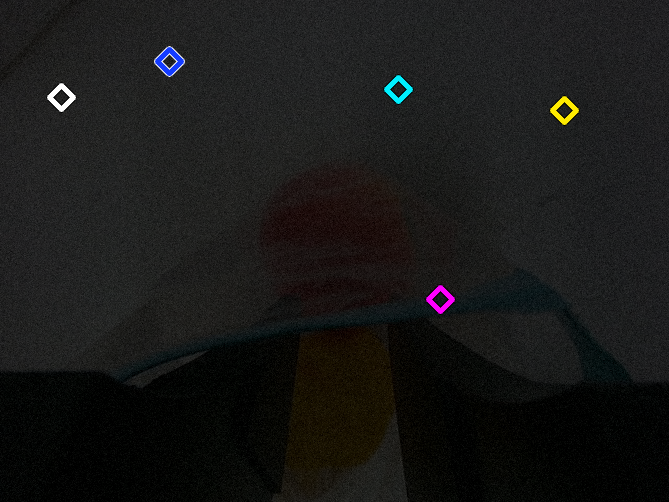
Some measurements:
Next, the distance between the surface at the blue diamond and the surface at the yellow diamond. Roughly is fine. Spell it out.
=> twenty-five centimetres
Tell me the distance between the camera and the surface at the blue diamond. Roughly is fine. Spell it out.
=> twenty-six centimetres
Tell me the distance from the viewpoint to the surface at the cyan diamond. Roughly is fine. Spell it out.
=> twenty-five centimetres
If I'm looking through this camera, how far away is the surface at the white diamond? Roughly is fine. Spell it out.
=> twenty-six centimetres
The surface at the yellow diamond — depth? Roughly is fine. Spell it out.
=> twenty-four centimetres
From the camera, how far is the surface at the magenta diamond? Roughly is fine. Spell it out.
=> twenty-three centimetres
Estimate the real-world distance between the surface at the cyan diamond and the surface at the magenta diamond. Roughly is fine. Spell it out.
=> thirteen centimetres
